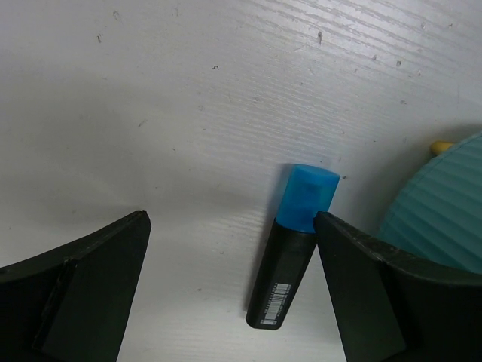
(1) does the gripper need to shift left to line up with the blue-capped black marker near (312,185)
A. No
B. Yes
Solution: A.
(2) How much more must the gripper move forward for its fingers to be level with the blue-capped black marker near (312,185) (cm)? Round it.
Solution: 1 cm
